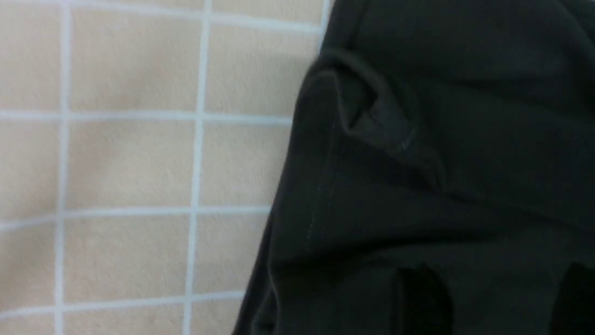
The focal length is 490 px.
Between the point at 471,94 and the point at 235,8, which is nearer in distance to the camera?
the point at 235,8

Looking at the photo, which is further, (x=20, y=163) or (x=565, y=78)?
(x=565, y=78)

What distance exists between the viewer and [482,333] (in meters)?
0.225

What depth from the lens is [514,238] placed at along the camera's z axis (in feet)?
0.747

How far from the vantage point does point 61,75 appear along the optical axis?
164mm

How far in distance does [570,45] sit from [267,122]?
14.3 centimetres

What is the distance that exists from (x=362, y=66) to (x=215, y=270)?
99 mm

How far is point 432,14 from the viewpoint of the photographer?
0.201 metres

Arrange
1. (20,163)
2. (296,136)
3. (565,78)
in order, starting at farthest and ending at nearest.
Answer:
(565,78) → (296,136) → (20,163)

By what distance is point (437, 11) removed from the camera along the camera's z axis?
20.1 centimetres

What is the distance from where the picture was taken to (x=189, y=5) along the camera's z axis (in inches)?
6.85

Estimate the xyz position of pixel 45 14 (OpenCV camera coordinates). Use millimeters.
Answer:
(-79, -48, 159)

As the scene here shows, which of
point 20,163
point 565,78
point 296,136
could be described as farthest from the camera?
point 565,78

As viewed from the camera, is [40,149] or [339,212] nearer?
[40,149]

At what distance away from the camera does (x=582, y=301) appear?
0.103m

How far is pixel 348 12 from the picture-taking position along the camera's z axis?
193 mm

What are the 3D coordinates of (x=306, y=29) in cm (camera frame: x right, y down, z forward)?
(0.3, -5.3, 18.9)

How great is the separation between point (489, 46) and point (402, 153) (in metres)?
0.062

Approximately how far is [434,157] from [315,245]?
0.063m

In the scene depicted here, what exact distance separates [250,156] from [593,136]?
16.7 cm

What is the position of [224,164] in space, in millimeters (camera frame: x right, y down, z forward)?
(-28, -1, 190)

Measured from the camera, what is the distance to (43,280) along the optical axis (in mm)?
177

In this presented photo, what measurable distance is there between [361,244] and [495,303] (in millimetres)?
76
